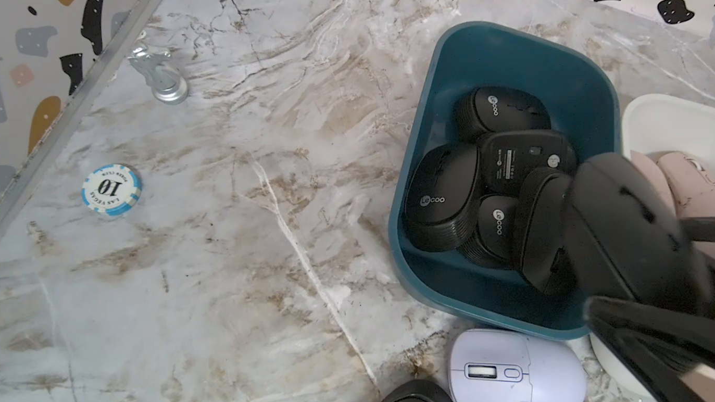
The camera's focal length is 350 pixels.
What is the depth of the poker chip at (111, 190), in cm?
28.1
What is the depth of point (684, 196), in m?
0.32
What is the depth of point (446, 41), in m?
0.30
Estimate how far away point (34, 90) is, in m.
0.33
